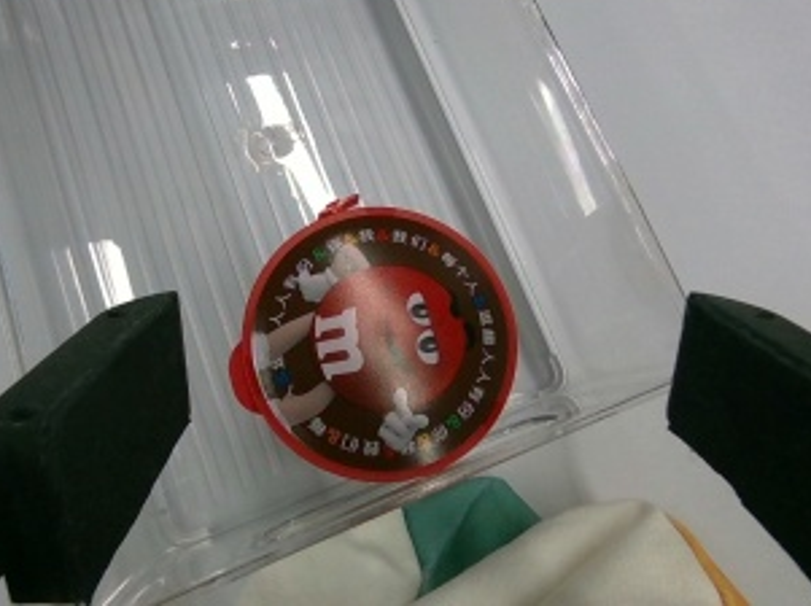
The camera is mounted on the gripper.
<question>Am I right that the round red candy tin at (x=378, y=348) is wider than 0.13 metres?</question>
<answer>No.</answer>
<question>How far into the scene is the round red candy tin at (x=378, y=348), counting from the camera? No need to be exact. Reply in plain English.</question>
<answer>From the viewpoint of this photo, the round red candy tin at (x=378, y=348) is 5 inches away.</answer>
